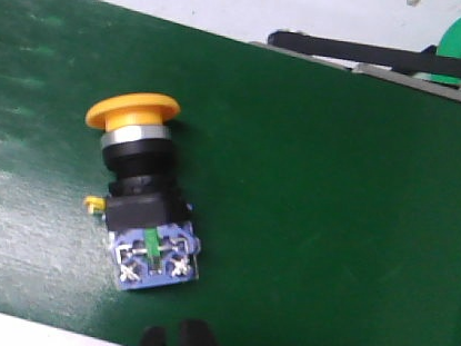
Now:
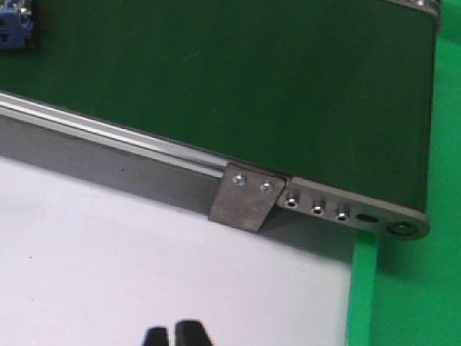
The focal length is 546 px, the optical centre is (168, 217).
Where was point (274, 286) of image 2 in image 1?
out of view
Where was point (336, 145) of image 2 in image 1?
[344, 343]
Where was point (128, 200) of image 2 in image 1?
[91, 342]
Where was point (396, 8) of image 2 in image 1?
[452, 105]
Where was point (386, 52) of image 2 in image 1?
[428, 185]
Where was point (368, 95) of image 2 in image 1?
[396, 259]
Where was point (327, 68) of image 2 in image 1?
[343, 217]
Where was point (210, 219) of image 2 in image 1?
out of view
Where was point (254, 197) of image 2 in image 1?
out of view
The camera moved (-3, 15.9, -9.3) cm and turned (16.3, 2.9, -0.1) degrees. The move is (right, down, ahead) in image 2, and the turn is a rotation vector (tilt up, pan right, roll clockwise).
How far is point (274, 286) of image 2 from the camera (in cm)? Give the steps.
In image 1: out of view, so can't triangulate
Depth ≈ 34.3 cm
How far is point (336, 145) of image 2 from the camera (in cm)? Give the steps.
In image 1: (344, 343)
Lens distortion: small
Without the rotation = (344, 343) rotated by (-16.3, -2.9, 0.1) degrees = (332, 520)
Shift in y = 520 - 145 = 375 px
Pixels from centre = 520 - 217 = 303 px
Depth = (focal length · move down - pixels from centre · move ahead) / shift = (546 · 15.9 - 303 · (-9.3)) / 375 = (8681.4 - (-2817.9)) / 375 = 11499.3 / 375 = 30.7 cm
